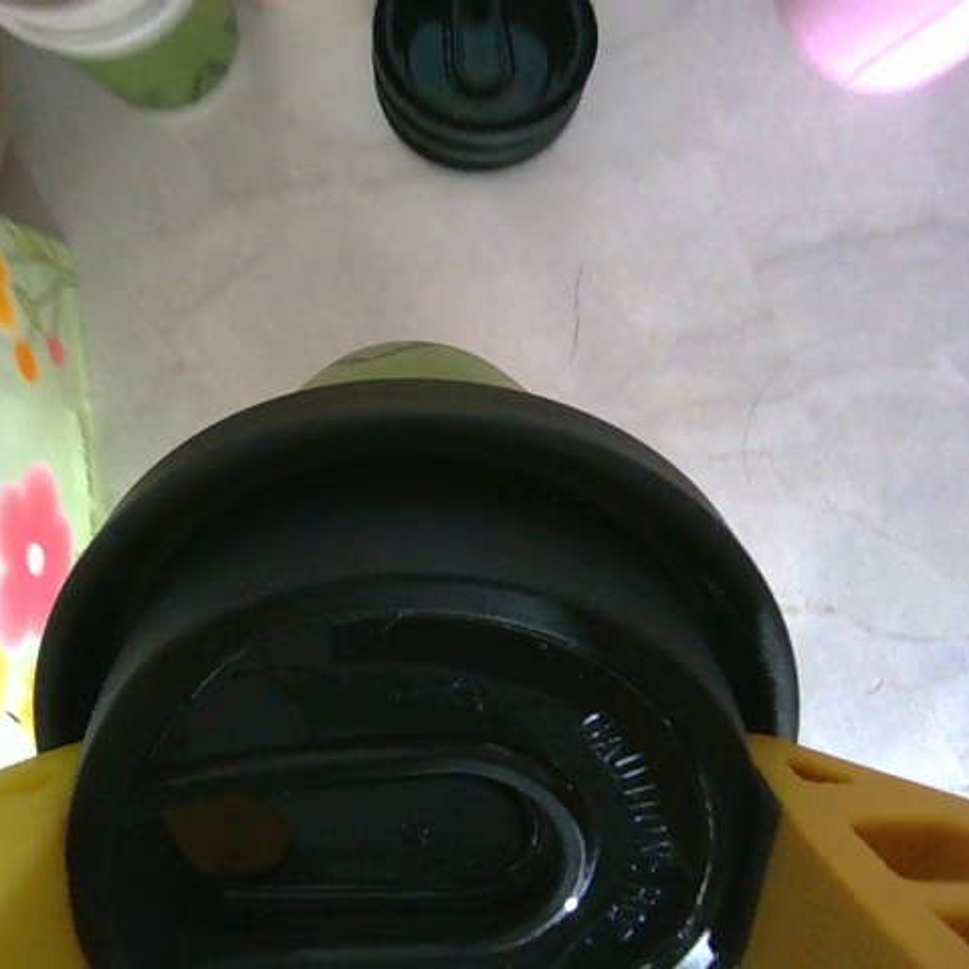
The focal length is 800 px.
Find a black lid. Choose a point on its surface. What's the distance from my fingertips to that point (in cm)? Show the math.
Where the fingertips would meet: pixel (421, 786), depth ≈ 9.3 cm
Black lid: pixel (483, 79), depth ≈ 32.9 cm
Forward = object depth − fingertip depth = 32.9 − 9.3 = 23.6 cm
Right of the fingertips ≈ 3.0 cm
Down from the fingertips ≈ -20.5 cm
Straight-line distance = √(forward² + right² + down²) = √(23.6² + 3.0² + (-20.5)²) = 31.4 cm
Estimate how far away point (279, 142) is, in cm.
36.2
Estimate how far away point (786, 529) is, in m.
0.381
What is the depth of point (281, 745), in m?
0.076
